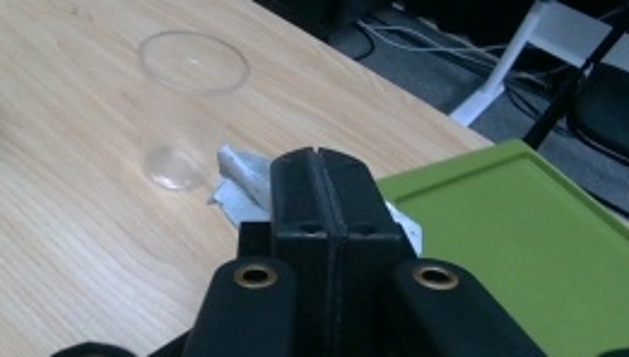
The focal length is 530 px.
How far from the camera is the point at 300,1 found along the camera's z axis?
1695 millimetres

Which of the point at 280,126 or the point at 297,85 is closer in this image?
the point at 280,126

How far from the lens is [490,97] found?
6.102 ft

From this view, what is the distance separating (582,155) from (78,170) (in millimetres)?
1828

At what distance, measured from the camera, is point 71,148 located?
363 mm

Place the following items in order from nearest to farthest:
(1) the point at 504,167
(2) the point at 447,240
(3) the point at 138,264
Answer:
(2) the point at 447,240 < (1) the point at 504,167 < (3) the point at 138,264

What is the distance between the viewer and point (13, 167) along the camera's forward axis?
0.334m

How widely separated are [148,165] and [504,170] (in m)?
0.228

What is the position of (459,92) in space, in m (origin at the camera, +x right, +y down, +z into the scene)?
(0.510, -0.307, 1.927)

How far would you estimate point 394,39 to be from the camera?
2104 millimetres

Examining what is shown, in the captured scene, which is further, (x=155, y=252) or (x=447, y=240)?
(x=155, y=252)

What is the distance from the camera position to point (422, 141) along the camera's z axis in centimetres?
50.6

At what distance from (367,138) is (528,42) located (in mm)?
1492

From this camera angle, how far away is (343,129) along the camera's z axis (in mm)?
483

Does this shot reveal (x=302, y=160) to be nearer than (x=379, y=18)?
Yes

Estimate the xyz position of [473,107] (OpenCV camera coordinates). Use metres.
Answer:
(0.522, -0.237, 1.794)

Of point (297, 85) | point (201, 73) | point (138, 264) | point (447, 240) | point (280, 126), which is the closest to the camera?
point (447, 240)

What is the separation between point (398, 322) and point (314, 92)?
1.486 feet

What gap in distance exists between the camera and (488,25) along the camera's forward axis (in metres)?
2.101

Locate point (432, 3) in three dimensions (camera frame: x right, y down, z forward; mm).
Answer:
(474, -713, 2176)

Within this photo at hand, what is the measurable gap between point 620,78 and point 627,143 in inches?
10.61

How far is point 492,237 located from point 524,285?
0.024 metres

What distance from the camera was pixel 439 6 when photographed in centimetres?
216.7
